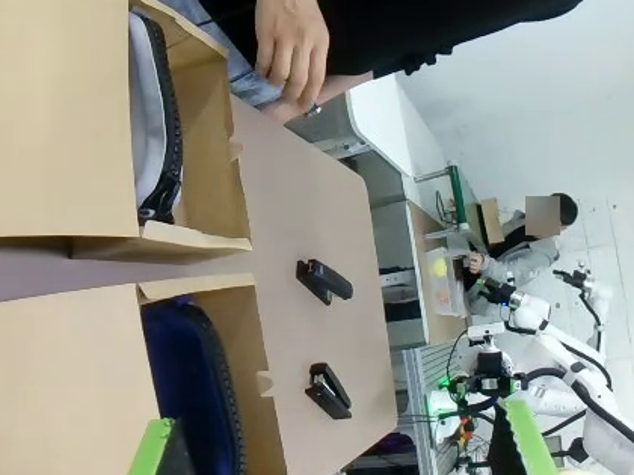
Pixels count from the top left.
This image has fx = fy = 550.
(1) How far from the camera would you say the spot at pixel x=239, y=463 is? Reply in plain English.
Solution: Looks like 473 millimetres.
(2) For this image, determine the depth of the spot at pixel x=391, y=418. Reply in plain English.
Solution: It's roughly 1152 millimetres from the lens.
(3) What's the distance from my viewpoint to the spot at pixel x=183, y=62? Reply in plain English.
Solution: That's 611 millimetres.
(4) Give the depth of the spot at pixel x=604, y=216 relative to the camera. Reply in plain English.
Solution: Estimated at 2851 millimetres.
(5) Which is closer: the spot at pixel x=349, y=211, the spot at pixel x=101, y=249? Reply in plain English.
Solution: Closer: the spot at pixel x=101, y=249
